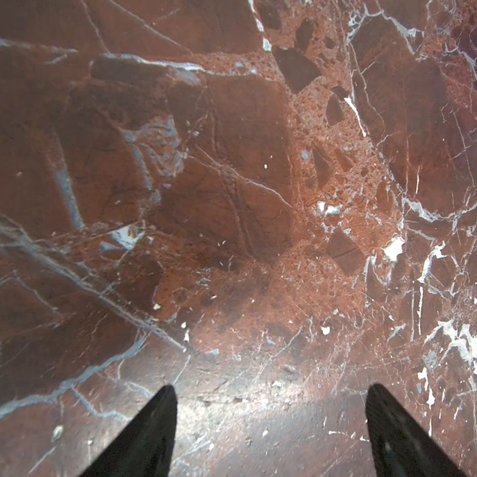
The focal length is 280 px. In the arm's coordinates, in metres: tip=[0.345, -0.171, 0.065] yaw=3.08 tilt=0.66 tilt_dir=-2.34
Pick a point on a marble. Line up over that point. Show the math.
Marble: at (270, 205)
Spot straight below the gripper: (220, 350)
Offset right in the image ≈ 0.027 m
Offset up in the image ≈ 0.072 m
Image right, in the arm's axes = (cos(yaw), sin(yaw)) = (cos(3.08), sin(3.08)) = (-0.998, 0.062)
Image up, in the arm's axes = (-sin(yaw), cos(yaw)) = (-0.062, -0.998)
Move = offset right × image right + offset up × image up = 0.027 × (-0.998, 0.062) + 0.072 × (-0.062, -0.998) = (-0.031, -0.070) m
Target = tip + move = (0.345, -0.171) + (-0.031, -0.070) = (0.314, -0.241) m
Length of the move = √((-0.031)² + (-0.070)²) = 0.077 m
Lined up already (within 0.02 m)? 0.077 ≥ 0.02, so no
